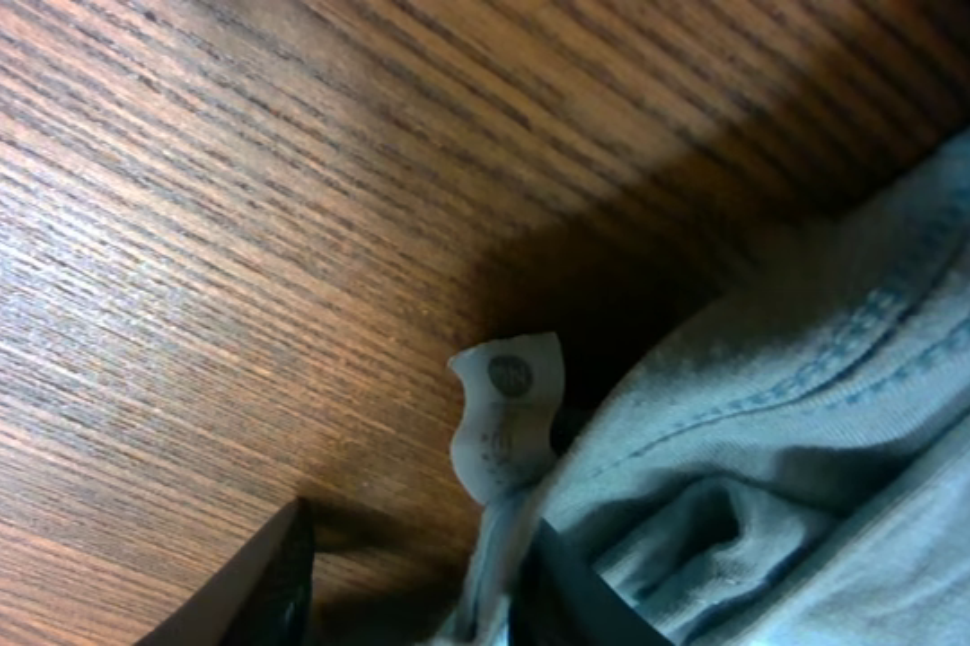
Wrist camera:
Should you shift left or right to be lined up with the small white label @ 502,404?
Right.
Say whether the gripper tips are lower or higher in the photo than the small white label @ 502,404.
Lower.
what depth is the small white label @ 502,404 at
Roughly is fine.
83 millimeters.
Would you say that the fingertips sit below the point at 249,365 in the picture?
Yes.
